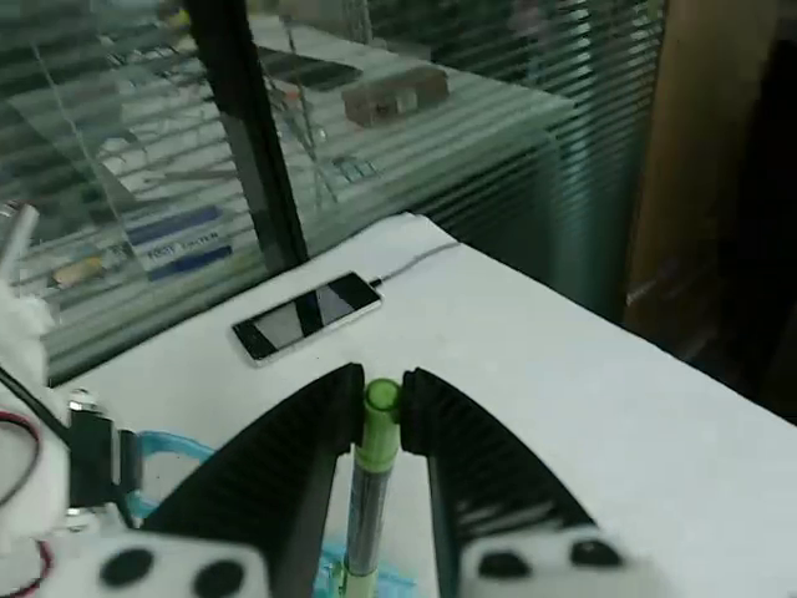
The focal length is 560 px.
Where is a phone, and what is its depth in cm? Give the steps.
Pixel: (308, 318)
Edges: (243, 345), (371, 284)
Apparent span = sqrt((371 - 243)^2 + (345 - 284)^2) = 142 px
Real span: about 16.7 cm
Distance from the camera = focal length * real span / apparent span = 560 * 16.7 / 142 = 65.9 cm
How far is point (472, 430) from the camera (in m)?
0.11
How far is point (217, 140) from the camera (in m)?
0.69
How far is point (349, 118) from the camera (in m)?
0.76
